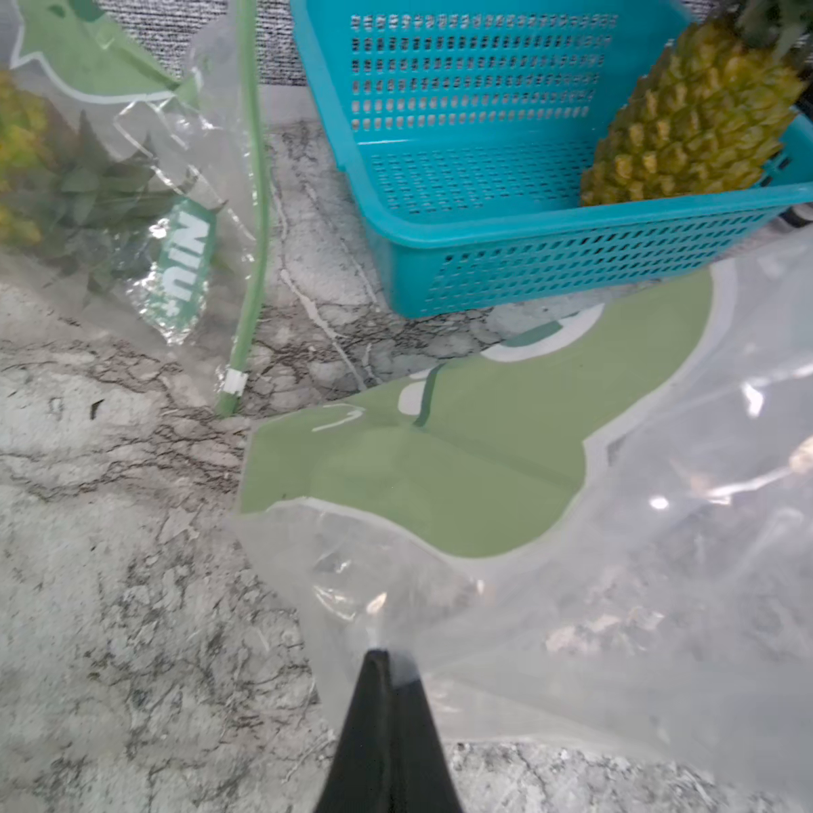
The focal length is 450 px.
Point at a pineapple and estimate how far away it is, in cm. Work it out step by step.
Position in the image: (698, 128)
Edges: (655, 64), (779, 146)
Size in pixels = √((779 - 655)² + (146 - 64)²) = 149 px
Actual size ≈ 9.4 cm
Depth = focal length · actual size / size in pixels = 450 · 9.4 / 149 = 28.4 cm
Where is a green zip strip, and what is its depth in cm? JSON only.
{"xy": [251, 97], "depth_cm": 25.6}
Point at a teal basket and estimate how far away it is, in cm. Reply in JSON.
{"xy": [467, 106], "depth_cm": 42.6}
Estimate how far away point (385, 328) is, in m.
0.33
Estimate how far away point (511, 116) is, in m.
0.44
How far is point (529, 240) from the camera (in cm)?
27.3
